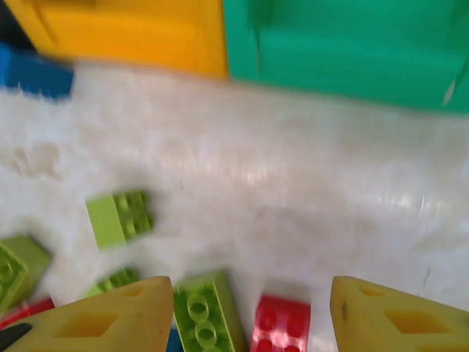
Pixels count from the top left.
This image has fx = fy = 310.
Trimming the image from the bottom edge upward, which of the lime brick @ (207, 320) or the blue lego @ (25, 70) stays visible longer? the blue lego
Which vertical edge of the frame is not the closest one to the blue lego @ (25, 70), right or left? right
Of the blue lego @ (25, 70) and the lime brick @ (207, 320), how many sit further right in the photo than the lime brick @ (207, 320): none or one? none
